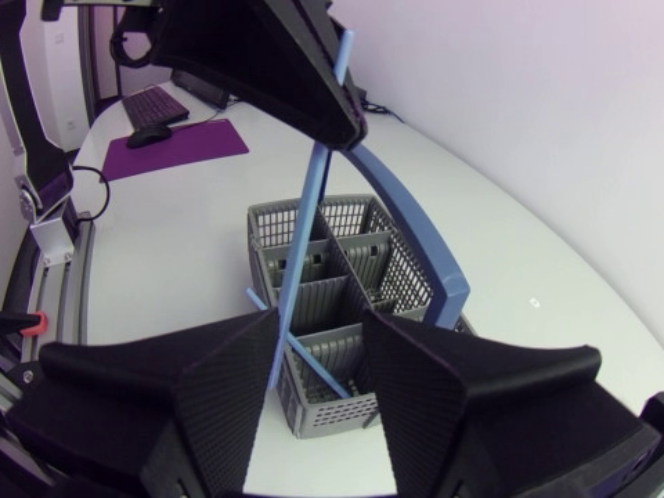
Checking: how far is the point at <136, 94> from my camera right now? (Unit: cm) 95 cm
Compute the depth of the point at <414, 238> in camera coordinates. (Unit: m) 0.16 m
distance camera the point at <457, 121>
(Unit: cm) 79 cm
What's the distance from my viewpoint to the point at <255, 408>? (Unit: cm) 8 cm
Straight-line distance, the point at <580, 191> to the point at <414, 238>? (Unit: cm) 63 cm
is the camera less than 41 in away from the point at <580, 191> Yes
